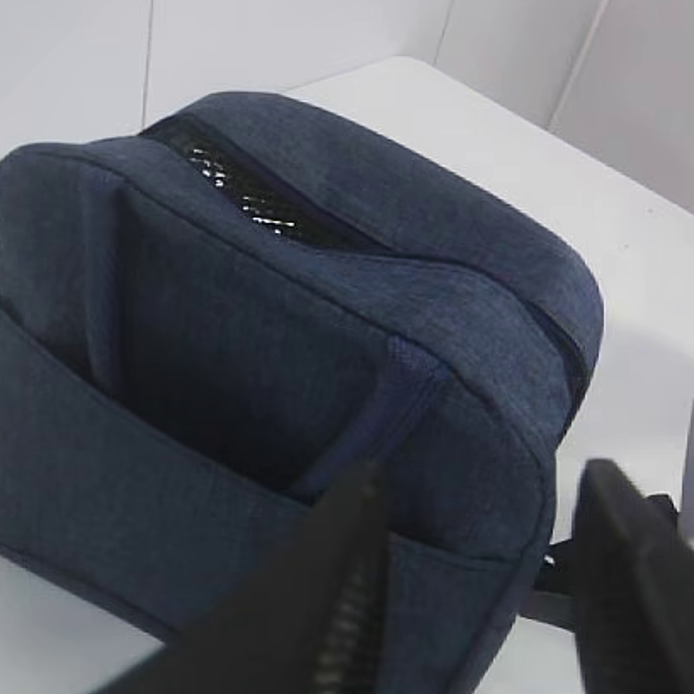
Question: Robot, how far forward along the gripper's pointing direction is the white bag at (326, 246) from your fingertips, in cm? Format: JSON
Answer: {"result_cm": null}

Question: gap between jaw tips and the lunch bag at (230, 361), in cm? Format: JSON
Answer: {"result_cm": 17.2}

